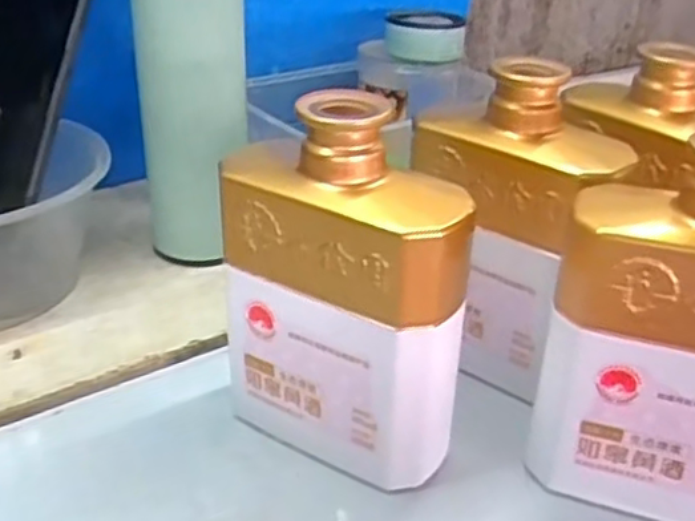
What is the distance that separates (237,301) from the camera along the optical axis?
370mm

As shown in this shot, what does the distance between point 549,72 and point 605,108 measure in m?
0.062

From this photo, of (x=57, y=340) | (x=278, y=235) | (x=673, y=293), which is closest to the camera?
(x=673, y=293)

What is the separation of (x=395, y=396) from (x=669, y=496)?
12.6 centimetres

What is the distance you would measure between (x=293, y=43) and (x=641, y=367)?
42.8 centimetres

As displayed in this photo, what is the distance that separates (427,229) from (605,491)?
0.490ft

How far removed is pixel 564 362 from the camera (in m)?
0.341

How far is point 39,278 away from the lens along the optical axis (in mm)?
453

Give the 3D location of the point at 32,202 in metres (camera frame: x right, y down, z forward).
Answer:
(-0.168, -0.031, 0.436)

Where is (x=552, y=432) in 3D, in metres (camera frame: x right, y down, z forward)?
(0.091, 0.076, 0.358)

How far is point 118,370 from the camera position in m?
0.427

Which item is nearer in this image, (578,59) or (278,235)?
(278,235)

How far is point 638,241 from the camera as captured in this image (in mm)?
300

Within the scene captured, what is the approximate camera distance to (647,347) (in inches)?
12.56

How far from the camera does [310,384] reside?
36.2 centimetres

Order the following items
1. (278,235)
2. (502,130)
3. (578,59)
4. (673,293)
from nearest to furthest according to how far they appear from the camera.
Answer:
(673,293)
(278,235)
(502,130)
(578,59)

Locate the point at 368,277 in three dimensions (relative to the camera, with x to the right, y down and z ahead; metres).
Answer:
(0.008, 0.006, 0.317)

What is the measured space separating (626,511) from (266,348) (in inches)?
6.90

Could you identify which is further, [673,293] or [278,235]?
[278,235]

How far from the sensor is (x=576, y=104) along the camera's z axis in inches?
17.62

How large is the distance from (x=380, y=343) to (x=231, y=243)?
0.081 m

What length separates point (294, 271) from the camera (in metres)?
0.338

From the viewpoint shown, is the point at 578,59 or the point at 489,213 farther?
the point at 578,59
